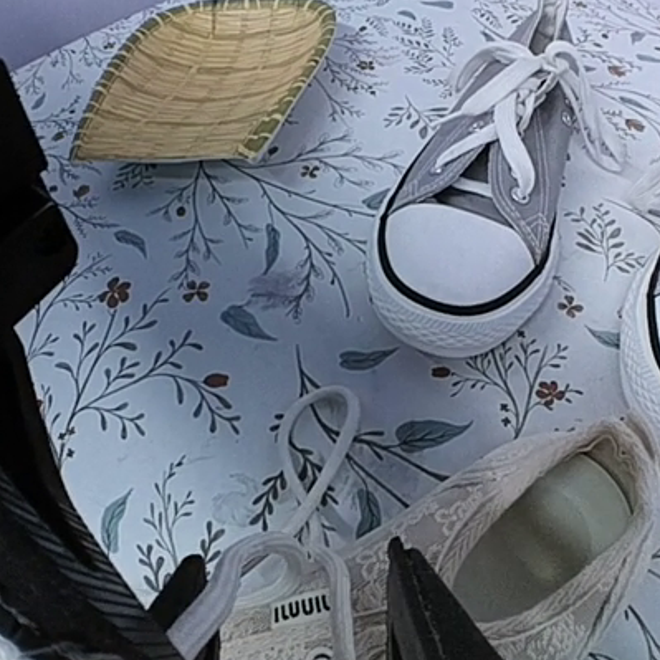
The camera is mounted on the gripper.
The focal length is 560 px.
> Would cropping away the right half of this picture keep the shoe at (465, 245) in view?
no
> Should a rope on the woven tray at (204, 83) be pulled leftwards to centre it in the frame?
no
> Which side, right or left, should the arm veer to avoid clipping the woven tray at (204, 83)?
right
